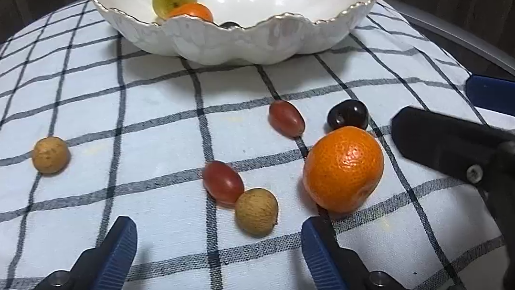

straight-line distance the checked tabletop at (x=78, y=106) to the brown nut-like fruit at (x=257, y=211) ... 17.6 cm
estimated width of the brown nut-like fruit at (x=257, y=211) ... 2.2 cm
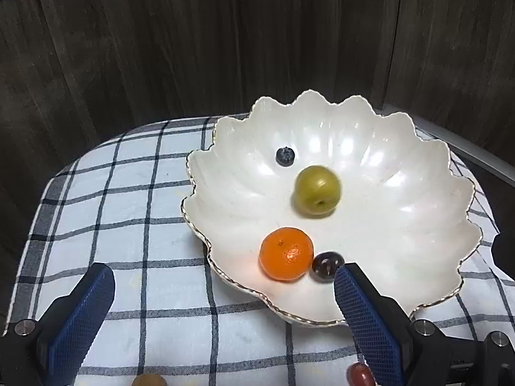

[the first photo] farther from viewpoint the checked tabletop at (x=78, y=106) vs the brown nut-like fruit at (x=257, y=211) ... the checked tabletop
